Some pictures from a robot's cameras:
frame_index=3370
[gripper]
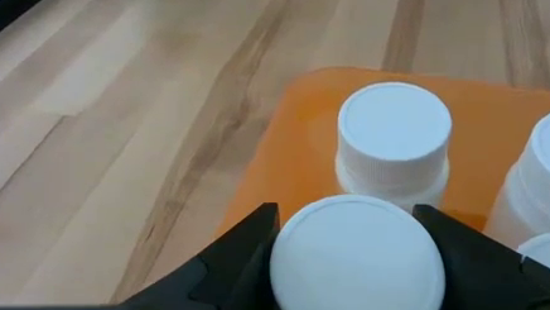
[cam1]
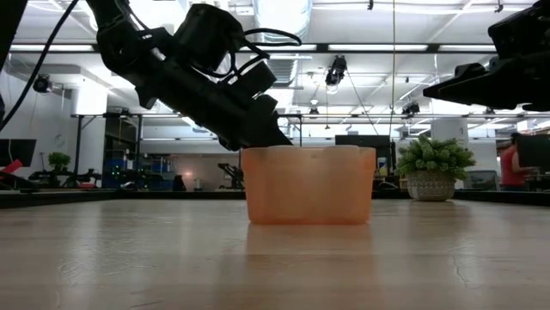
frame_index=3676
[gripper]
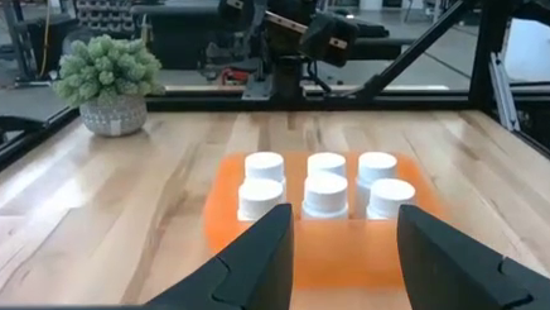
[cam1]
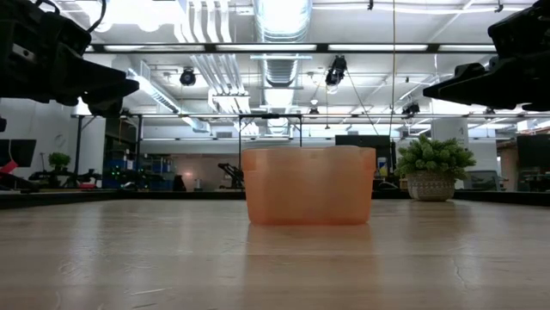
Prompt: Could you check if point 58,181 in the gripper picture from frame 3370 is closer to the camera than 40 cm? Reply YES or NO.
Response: YES

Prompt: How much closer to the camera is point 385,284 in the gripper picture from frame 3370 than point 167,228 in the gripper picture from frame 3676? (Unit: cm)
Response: 35.0 cm

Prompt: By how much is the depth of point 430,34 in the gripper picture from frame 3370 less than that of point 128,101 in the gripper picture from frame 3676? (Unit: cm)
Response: 37.8 cm

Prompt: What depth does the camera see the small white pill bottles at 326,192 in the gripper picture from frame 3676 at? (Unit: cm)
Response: 35.3 cm

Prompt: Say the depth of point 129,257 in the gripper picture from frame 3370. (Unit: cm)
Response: 21.0 cm

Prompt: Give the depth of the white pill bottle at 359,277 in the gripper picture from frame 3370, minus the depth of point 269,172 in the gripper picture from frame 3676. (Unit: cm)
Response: -30.1 cm

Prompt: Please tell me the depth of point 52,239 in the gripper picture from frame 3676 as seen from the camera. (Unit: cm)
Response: 42.6 cm

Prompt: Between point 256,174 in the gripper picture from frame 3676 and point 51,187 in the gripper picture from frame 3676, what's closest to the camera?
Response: point 256,174 in the gripper picture from frame 3676

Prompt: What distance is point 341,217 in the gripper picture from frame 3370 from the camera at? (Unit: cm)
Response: 9.2 cm

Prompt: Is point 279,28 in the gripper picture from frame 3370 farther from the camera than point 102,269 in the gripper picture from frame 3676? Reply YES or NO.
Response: NO

